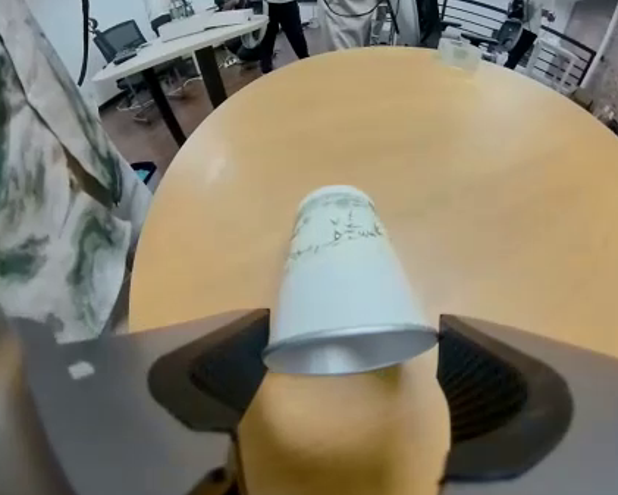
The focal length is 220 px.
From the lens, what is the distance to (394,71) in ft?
1.016

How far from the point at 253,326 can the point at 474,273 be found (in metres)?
0.147

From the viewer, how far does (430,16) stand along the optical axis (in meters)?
0.711

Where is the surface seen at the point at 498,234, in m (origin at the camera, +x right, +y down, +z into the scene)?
(0.155, -0.005, 0.143)

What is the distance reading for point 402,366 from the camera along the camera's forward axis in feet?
0.389

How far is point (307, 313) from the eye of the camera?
7.8 cm

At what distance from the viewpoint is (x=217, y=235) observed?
0.176 m

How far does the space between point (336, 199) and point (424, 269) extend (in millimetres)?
84

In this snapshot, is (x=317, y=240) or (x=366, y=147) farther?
(x=366, y=147)

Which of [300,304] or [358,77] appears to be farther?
[358,77]

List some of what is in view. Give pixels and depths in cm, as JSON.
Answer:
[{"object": "cup", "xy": [342, 272], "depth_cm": 8.5}]

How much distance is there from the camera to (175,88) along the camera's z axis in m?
1.977

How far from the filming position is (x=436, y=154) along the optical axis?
0.193 m

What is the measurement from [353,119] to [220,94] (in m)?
1.234

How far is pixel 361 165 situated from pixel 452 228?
4.02 inches

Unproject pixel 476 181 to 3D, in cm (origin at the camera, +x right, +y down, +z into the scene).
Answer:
(16.2, -6.0, 17.0)

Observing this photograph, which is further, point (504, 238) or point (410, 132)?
point (410, 132)

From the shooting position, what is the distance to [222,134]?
0.248m
